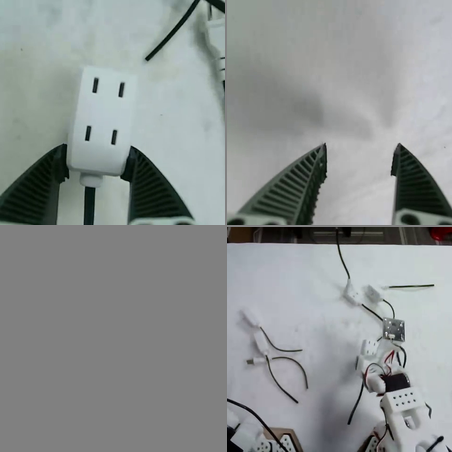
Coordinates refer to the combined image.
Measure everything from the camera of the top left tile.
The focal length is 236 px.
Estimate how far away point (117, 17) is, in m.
0.174
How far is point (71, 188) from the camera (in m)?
0.174
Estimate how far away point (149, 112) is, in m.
0.164
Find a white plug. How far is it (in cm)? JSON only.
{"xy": [219, 30], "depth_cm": 14.6}
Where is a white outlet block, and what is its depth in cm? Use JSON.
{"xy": [103, 122], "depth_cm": 11.8}
